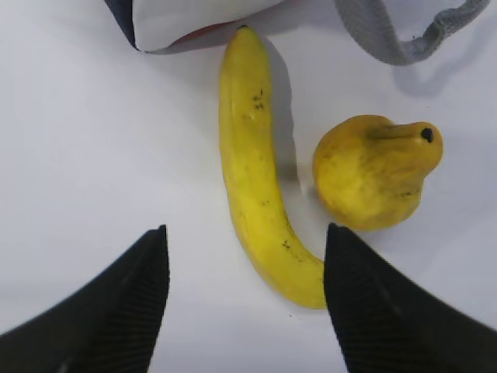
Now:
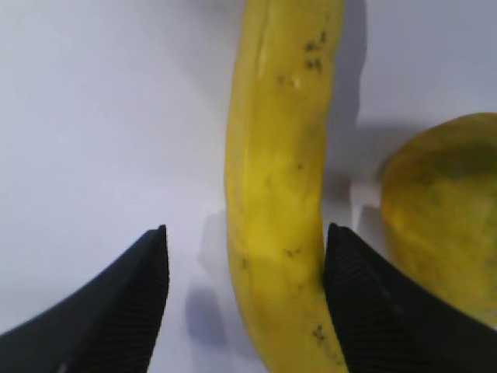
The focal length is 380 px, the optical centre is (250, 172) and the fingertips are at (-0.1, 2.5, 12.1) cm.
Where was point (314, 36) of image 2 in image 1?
[257, 93]
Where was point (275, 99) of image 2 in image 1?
[242, 126]
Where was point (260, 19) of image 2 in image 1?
[228, 88]
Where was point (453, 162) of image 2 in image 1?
[340, 143]
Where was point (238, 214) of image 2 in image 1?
[233, 188]
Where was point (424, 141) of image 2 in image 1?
[327, 136]
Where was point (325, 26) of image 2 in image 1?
[262, 86]
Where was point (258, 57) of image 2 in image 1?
[230, 107]
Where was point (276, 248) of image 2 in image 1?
[256, 202]
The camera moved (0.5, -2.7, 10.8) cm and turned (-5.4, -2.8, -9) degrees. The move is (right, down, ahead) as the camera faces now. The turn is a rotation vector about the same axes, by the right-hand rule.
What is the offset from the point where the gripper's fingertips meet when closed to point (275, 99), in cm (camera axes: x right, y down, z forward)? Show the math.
Match in image 1: (242, 126)
Lens distortion: small, but the shift is too small to rely on once the turn is undone
Depth by eye ≈ 12.2 cm
Right of the camera = (x − centre x) × depth ÷ focal length = (275 − 250) × 12.2 ÷ 380 = 0.8 cm
Down from the camera = (y − centre y) × depth ÷ focal length = (99 − 172) × 12.2 ÷ 380 = -2.3 cm
From the fingertips = (right, down, depth) − fingertips = (0.8, -2.3, 12.2) − (-0.1, 2.5, 12.1) = (0.9, -4.8, 0.1) cm
Would the fingertips close on that exact spot? no
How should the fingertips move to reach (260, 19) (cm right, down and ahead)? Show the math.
Match in image 1: (228, 88)
Lens distortion: small, but the shift is too small to rely on once the turn is undone
Depth by eye ≈ 12.4 cm
Right of the camera = (x − centre x) × depth ÷ focal length = (260 − 250) × 12.4 ÷ 380 = 0.3 cm
Down from the camera = (y − centre y) × depth ÷ focal length = (19 − 172) × 12.4 ÷ 380 = -5.0 cm
From the fingertips = (right, down, depth) − fingertips = (0.3, -5.0, 12.4) − (-0.1, 2.5, 12.1) = (0.4, -7.5, 0.3) cm
Would the fingertips close on that exact spot? no
